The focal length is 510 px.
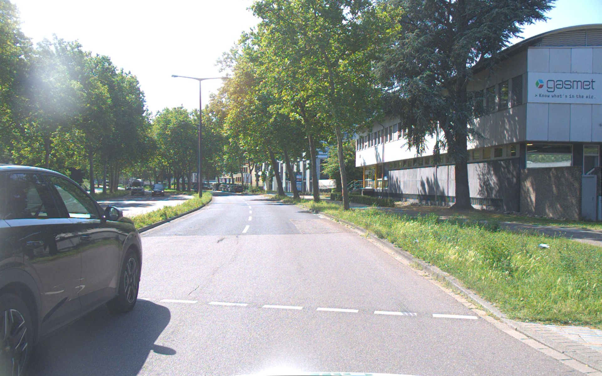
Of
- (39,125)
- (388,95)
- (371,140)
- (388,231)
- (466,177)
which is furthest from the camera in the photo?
(371,140)

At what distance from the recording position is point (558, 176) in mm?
24728

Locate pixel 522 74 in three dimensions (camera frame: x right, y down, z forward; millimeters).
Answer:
(11582, -5641, 27086)

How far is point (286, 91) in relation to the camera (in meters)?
26.8

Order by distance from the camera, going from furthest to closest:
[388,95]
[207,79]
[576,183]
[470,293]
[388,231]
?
1. [207,79]
2. [388,95]
3. [576,183]
4. [388,231]
5. [470,293]

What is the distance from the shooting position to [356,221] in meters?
17.6

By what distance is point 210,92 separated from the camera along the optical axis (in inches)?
2467

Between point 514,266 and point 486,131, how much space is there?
25.1 meters

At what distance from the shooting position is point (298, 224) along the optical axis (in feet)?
61.9

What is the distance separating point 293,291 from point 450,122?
21.2 metres

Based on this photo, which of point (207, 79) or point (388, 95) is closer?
point (388, 95)

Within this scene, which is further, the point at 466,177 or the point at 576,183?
the point at 466,177

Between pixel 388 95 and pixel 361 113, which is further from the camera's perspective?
pixel 388 95

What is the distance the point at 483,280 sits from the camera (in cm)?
710

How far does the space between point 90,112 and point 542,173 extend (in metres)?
39.3

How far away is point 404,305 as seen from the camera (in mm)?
6392

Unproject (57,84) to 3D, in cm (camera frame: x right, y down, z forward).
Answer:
(-1850, -718, 3775)

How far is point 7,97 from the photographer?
111 ft

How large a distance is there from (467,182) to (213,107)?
3741cm

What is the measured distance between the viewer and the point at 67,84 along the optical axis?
127ft

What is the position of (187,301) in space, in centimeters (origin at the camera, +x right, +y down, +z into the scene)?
(-156, 146, 663)

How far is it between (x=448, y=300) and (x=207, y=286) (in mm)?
3486

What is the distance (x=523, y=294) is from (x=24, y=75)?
35649mm
